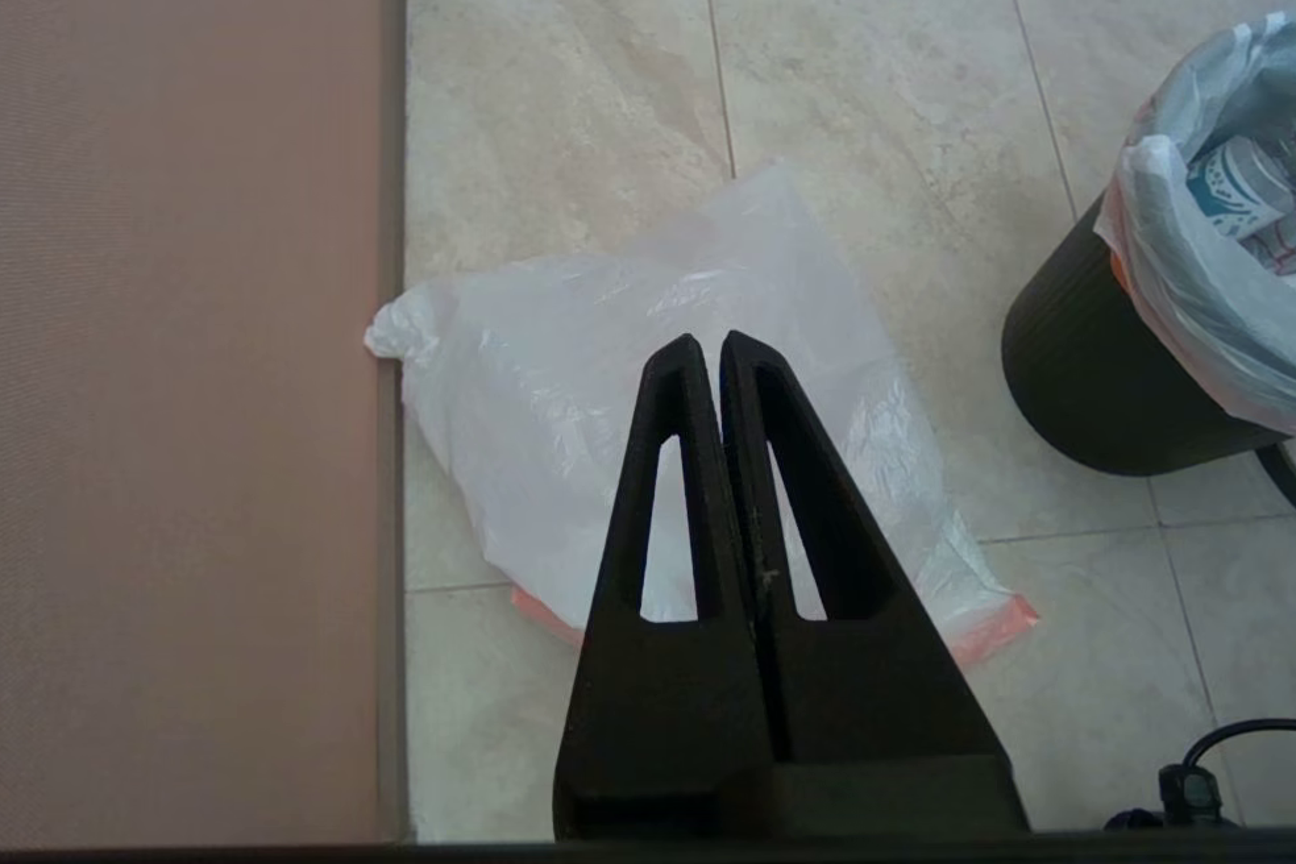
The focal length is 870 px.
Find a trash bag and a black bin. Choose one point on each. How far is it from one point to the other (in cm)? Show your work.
Trash bag: pixel (1271, 358), depth ≈ 43.9 cm
Black bin: pixel (1107, 394), depth ≈ 59.3 cm
Difference across the image ≈ 1.7 cm
Depth difference = 59.3 - 43.9 = 15.4 cm
Distance = √(difference across the image² + depth difference²) = √(1.7² + 15.4²) = 15.5 cm
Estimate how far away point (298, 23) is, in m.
0.550
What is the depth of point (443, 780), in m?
0.640
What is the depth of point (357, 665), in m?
0.551
